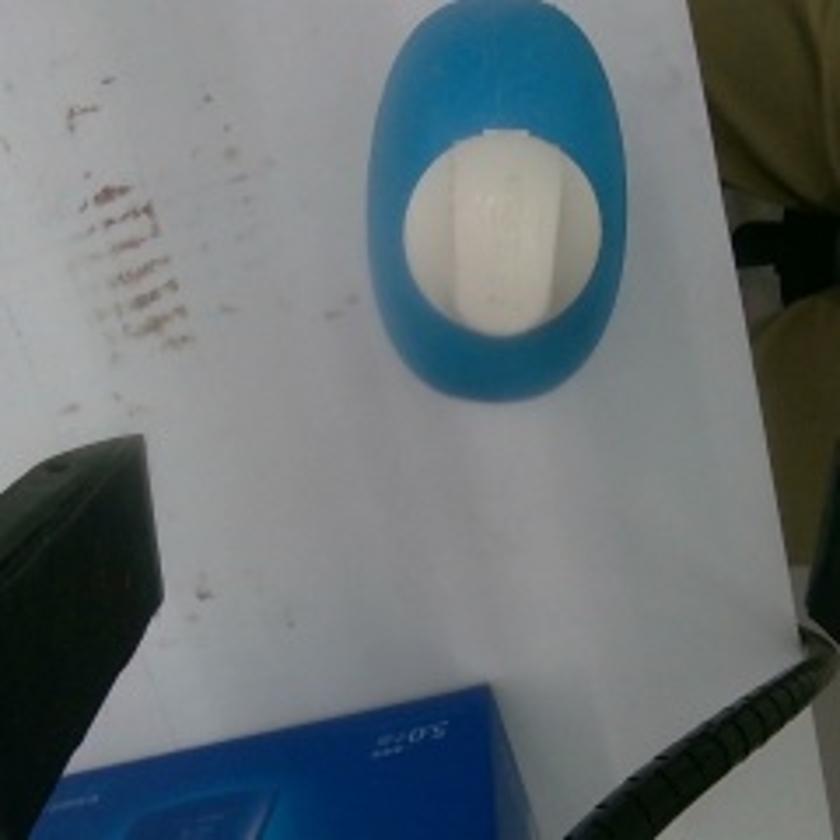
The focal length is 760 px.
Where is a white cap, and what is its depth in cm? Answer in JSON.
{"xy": [502, 211], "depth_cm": 12.2}
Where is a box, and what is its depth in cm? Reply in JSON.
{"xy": [386, 775], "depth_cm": 31.9}
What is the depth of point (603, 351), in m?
0.33
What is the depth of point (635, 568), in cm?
34.6
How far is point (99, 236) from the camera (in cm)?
32.8
